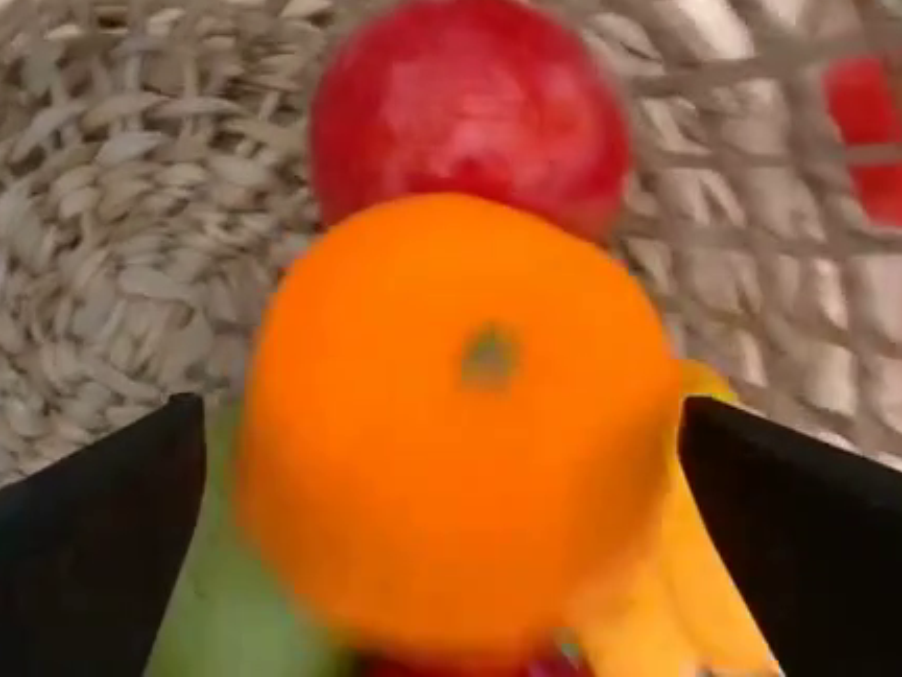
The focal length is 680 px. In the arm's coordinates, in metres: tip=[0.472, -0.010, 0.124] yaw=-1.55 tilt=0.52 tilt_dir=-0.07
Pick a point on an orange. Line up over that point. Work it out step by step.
Orange: at (458, 416)
Where the gripper would land: (453, 419)
Gap right in the image ~ 0.000 m
Gap up in the image ~ 0.001 m
Image right, in the arm's axes = (cos(yaw), sin(yaw)) = (cos(-1.55), sin(-1.55)) = (0.021, -1.000)
Image up, in the arm's axes = (-sin(yaw), cos(yaw)) = (1.000, 0.021)
Move = gap right * image right + gap up * image up = 0.000 * (0.021, -1.000) + 0.001 * (1.000, 0.021) = (0.001, 0.000) m
New position = tip + move = (0.472, -0.010) + (0.001, 0.000) = (0.473, -0.010) m
Distance to move = sqrt(0.001**2 + 0.000**2) = 0.001 m
Lined up before the move (within 0.02 m)? 0.001 < 0.02, so yes
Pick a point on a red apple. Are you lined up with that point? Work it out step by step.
Red apple: at (468, 103)
Where the gripper would land: (453, 419)
Gap right in the image ~ 0.008 m
Gap up in the image ~ 0.067 m
Image right, in the arm's axes = (cos(yaw), sin(yaw)) = (cos(-1.55), sin(-1.55)) = (0.021, -1.000)
Image up, in the arm's axes = (-sin(yaw), cos(yaw)) = (1.000, 0.021)
Move = gap right * image right + gap up * image up = 0.008 * (0.021, -1.000) + 0.067 * (1.000, 0.021) = (0.067, -0.007) m
New position = tip + move = (0.472, -0.010) + (0.067, -0.007) = (0.539, -0.017) m
Distance to move = sqrt(0.067**2 + (-0.007)**2) = 0.067 m
Lined up (within 0.02 m)? 0.067 >= 0.02, so no
